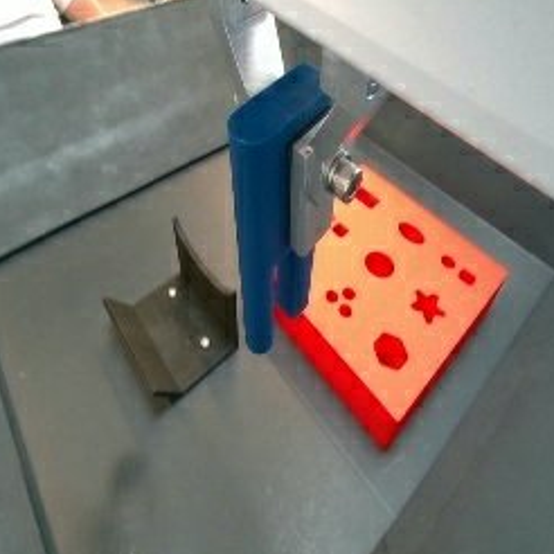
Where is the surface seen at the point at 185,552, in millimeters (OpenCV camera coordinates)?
(-79, 180, 301)

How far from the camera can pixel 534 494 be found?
10.36 inches

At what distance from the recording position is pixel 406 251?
0.440 m

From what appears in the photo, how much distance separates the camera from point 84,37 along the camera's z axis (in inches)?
21.16

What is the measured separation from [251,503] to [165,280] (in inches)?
9.64

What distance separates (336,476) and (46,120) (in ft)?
1.752

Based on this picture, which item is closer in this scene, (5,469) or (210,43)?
(5,469)

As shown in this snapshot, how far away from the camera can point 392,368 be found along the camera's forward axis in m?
0.384

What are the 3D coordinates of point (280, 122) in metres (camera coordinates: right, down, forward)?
(0.001, -0.037, 0.111)

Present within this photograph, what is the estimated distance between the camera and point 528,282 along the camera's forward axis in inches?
19.30

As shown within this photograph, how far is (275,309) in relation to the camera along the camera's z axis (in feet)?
1.410

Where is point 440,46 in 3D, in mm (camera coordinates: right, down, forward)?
(30, -32, 65)

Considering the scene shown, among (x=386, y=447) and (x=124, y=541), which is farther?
(x=386, y=447)

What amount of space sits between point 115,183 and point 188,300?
22.1 centimetres

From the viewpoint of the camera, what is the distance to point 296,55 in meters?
0.723

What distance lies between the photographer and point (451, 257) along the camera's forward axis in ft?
1.439

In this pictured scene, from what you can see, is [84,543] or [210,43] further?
[210,43]

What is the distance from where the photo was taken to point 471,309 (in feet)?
1.291

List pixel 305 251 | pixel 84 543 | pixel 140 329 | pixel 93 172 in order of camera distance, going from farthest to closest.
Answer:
pixel 93 172 → pixel 140 329 → pixel 84 543 → pixel 305 251

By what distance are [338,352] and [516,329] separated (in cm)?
25.7

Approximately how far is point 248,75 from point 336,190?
0.147 feet

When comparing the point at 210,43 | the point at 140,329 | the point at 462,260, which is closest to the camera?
the point at 140,329

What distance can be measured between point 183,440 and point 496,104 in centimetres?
35.3
